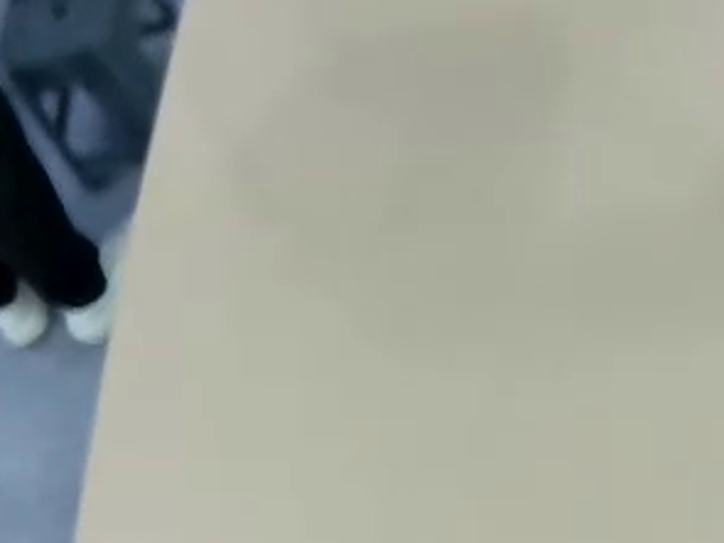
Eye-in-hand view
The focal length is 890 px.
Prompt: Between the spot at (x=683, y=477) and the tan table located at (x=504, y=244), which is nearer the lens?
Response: the spot at (x=683, y=477)

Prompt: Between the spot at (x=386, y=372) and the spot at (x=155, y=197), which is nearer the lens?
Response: the spot at (x=386, y=372)

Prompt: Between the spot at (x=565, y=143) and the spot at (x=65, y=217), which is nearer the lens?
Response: the spot at (x=565, y=143)

